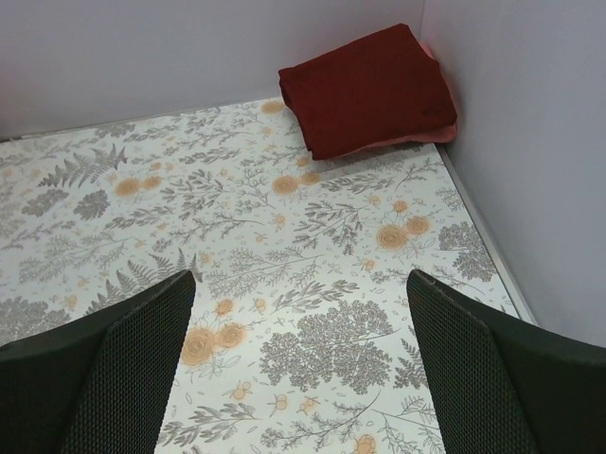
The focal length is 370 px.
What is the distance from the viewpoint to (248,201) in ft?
1.828

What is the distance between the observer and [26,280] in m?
0.515

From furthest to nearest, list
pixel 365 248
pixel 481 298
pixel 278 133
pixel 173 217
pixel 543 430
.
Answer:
pixel 278 133 → pixel 173 217 → pixel 365 248 → pixel 481 298 → pixel 543 430

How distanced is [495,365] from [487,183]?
1.578 feet

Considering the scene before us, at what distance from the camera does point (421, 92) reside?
1.778 feet

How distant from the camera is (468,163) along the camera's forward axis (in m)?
0.551

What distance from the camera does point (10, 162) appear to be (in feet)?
2.221

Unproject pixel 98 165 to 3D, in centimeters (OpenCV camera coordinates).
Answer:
(-35.9, -11.4, 64.5)

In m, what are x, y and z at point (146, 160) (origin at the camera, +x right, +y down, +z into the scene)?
(-0.272, -0.123, 0.640)

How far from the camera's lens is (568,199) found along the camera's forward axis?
1.171ft

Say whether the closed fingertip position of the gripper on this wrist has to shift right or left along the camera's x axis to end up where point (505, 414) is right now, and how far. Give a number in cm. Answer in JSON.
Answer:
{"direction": "right", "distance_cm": 4.4}

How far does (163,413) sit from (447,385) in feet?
0.288

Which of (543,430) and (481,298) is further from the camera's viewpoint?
(481,298)

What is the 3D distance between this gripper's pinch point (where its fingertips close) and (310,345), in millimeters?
293

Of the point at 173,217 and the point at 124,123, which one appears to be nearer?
the point at 173,217

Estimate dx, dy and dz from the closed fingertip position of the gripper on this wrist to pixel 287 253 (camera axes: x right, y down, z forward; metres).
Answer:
(-0.020, 0.010, 0.348)

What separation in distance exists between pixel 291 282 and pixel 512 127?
0.320m

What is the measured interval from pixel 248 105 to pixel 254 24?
0.139 metres

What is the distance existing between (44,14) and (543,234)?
765mm

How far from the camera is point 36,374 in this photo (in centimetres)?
6.2

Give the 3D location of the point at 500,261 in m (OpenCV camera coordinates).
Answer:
(0.246, 0.038, 0.461)

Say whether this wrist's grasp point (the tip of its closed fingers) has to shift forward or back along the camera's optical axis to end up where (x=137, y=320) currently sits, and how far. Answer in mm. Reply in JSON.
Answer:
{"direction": "back", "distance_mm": 50}

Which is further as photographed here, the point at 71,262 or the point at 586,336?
the point at 71,262

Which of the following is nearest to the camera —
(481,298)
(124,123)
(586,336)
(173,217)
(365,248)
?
(586,336)

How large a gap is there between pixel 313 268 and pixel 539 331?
395 millimetres

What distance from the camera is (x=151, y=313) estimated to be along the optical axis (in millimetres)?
108

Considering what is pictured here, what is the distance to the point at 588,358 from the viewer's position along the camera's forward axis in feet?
0.207
